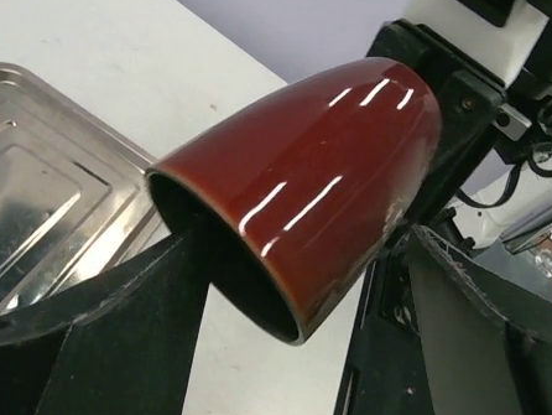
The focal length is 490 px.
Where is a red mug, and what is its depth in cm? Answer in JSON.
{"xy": [308, 177], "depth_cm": 12.5}
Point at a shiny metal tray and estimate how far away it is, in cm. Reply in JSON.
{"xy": [42, 202], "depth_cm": 49.0}
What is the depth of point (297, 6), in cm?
85.2
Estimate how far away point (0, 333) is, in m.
0.068
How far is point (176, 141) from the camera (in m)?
0.647
